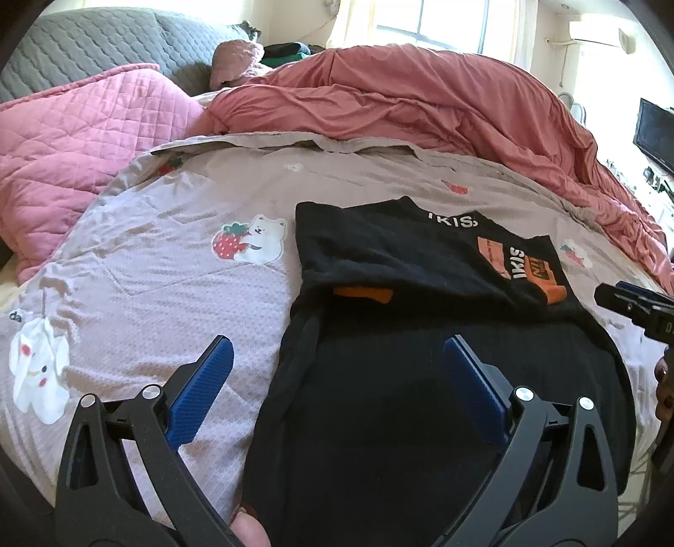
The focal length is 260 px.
Which sits in front relative to the camera, the mauve sheet at (169, 286) or the rumpled coral duvet at (421, 97)?
(A) the mauve sheet
(B) the rumpled coral duvet
A
What's the range from the camera to the black garment at (421, 337)?
(A) 128 millimeters
(B) 192 millimeters
B
How far away does the spot at (221, 352) sit from the point where this was shot?
(A) 100 millimeters
(B) 153 millimeters
A
Where along the depth axis is the spot at (418, 105), counting from the camera?
(A) 293 millimeters
(B) 546 millimeters
B
